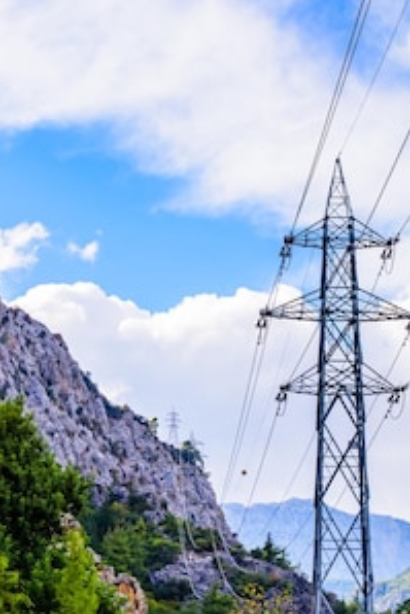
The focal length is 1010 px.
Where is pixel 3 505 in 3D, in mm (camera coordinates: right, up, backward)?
(-6792, -6778, -35096)

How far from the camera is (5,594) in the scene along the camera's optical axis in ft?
91.7

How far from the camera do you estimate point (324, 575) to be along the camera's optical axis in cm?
3421

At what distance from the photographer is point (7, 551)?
109 ft

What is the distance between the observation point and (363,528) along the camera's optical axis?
3344 centimetres

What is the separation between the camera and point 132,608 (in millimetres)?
48873

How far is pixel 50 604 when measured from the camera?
32897 mm

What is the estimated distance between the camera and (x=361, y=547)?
34063mm

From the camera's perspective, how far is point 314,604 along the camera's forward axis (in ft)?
112

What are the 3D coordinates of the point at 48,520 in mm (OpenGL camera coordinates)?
(-5447, -7525, -36204)

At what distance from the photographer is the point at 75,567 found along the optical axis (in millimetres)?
33237

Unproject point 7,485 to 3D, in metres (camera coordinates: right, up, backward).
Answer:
(-6.73, -6.15, -35.50)
